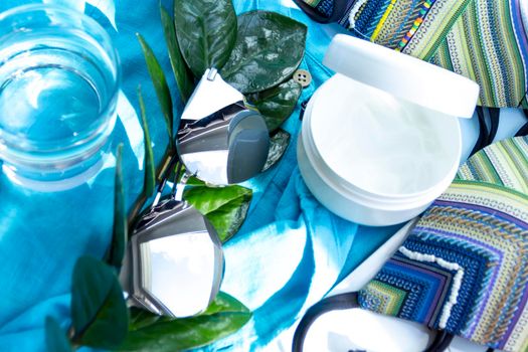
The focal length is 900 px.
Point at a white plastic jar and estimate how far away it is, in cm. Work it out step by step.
Pixel: (382, 134)
Edge pixels: (352, 220), (410, 57)
Apparent size = sqrt((410 - 352)**2 + (220 - 57)**2) = 173 px
Real size ~ 10.6 cm
Depth = focal length * real size / apparent size = 900 * 10.6 / 173 = 55.1 cm
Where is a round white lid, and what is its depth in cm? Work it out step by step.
Pixel: (403, 76)
Edge pixels: (329, 48), (476, 103)
Apparent size = sqrt((476 - 329)**2 + (103 - 48)**2) = 157 px
Real size ~ 8.4 cm
Depth = focal length * real size / apparent size = 900 * 8.4 / 157 = 48.2 cm
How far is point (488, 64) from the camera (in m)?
0.585
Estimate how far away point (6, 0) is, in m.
0.531
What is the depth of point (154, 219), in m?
0.448
